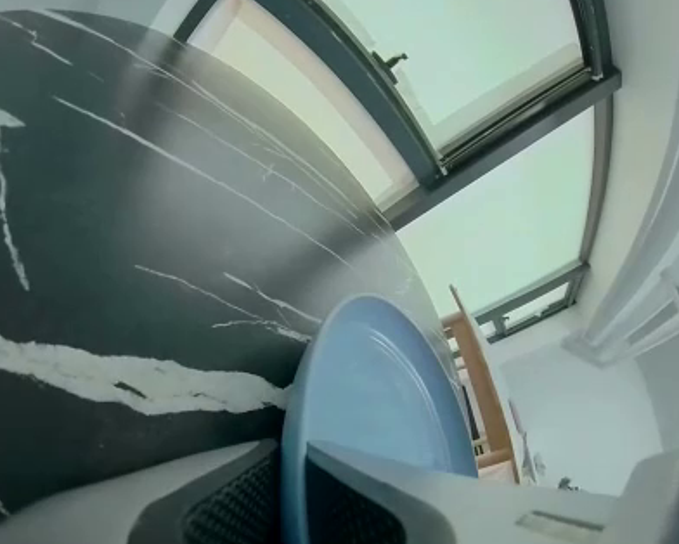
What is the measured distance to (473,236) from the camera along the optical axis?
1394mm

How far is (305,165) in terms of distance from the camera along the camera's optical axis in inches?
14.15

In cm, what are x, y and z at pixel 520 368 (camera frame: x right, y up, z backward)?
(219.3, -104.2, -277.9)

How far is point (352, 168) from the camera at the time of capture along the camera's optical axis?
95.1 cm

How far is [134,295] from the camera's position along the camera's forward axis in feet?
0.27

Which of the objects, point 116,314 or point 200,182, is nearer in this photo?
point 116,314

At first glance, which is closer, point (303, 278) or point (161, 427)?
point (161, 427)

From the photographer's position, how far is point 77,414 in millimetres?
45

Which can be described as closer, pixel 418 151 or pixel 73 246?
pixel 73 246

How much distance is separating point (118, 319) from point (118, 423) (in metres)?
0.04

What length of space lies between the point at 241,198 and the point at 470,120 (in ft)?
3.43

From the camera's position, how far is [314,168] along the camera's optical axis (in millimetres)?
381

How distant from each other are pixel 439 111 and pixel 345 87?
0.36 meters

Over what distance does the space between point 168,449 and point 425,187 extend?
109.9 centimetres

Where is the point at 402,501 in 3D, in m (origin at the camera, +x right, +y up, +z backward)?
(0.020, -0.060, -0.054)

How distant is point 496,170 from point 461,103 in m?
0.35

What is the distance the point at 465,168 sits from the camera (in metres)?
0.94

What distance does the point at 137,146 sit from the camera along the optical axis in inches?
4.87

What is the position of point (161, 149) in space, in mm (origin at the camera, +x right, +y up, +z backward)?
(-109, 84, -139)

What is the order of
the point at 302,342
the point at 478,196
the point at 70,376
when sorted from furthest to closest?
1. the point at 478,196
2. the point at 302,342
3. the point at 70,376

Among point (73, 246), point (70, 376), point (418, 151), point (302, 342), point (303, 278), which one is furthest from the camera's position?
point (418, 151)

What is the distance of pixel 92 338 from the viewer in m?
0.06

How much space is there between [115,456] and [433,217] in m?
1.30
